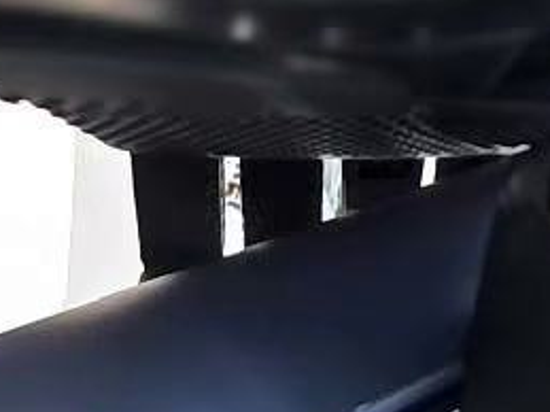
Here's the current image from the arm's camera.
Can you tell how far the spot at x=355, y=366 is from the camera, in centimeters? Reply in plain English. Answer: Looks like 8.1 centimetres.
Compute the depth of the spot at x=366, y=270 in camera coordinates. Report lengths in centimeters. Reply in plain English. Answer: 9.1 centimetres.
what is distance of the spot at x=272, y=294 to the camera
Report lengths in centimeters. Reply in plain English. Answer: It's 9.0 centimetres away.
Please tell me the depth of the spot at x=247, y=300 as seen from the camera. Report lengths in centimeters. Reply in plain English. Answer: Its depth is about 9.0 centimetres.
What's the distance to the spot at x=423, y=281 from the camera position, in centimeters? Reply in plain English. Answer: The depth is 8.9 centimetres.
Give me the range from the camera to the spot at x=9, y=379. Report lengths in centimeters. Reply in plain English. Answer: Roughly 8.3 centimetres from the viewpoint.
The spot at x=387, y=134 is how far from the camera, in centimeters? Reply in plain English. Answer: That's 6.8 centimetres.
